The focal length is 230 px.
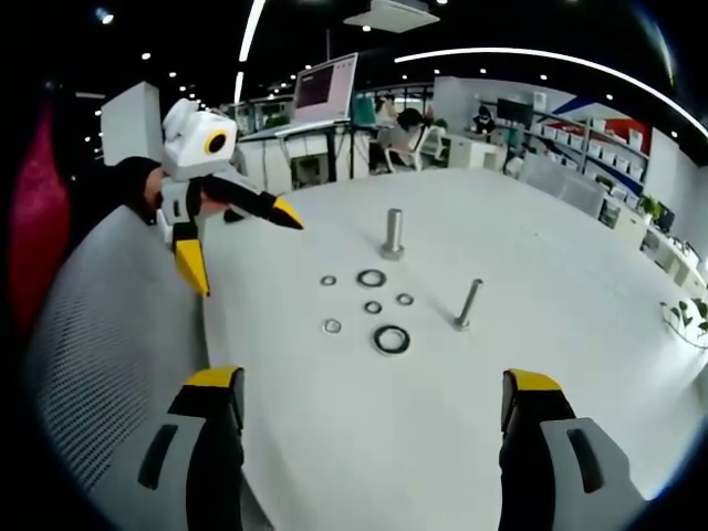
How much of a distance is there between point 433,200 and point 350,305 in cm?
37.9

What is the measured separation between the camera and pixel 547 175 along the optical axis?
735 mm

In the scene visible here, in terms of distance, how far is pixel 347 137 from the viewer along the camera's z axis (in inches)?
72.92

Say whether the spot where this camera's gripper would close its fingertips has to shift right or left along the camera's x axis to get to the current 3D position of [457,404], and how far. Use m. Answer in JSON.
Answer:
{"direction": "right", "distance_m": 0.073}

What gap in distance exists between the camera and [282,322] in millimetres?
226

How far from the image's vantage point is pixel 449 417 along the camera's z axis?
0.146 m

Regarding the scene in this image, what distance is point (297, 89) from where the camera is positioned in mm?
786

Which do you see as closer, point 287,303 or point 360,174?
point 287,303

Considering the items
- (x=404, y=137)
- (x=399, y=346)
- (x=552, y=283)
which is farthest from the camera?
(x=404, y=137)

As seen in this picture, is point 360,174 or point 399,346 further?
point 360,174

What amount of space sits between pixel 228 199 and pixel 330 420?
24.9cm

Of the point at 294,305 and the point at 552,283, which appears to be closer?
the point at 294,305

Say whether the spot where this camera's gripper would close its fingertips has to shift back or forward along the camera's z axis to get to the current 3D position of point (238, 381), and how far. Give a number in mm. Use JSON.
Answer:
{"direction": "back", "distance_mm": 44}

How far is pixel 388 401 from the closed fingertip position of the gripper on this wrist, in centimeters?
5.7

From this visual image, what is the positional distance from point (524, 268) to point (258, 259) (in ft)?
1.335

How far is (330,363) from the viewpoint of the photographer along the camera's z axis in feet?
0.624

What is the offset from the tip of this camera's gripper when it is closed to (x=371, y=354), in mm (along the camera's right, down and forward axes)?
(5, 14, 73)

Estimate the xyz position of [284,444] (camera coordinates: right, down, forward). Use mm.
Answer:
(-55, 127, 129)

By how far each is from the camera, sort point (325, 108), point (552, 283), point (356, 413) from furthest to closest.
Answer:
1. point (325, 108)
2. point (552, 283)
3. point (356, 413)

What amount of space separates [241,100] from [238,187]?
473.4 cm

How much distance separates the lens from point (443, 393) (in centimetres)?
16.5

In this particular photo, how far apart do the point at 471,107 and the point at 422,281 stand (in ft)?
13.850

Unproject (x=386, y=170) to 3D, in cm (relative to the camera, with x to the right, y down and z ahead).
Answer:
(26.3, -102.0, 228.5)

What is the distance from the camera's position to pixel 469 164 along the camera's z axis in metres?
2.526

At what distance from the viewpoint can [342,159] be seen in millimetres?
1943

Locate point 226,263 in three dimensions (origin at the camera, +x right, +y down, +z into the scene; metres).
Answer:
(-0.200, -0.008, 0.307)

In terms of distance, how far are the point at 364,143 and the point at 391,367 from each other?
7.370ft
